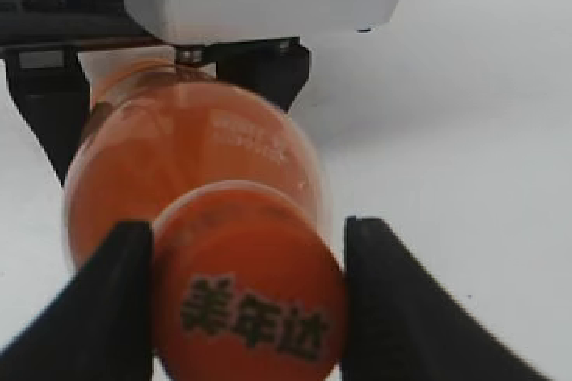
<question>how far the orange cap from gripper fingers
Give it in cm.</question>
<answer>1.7 centimeters.</answer>
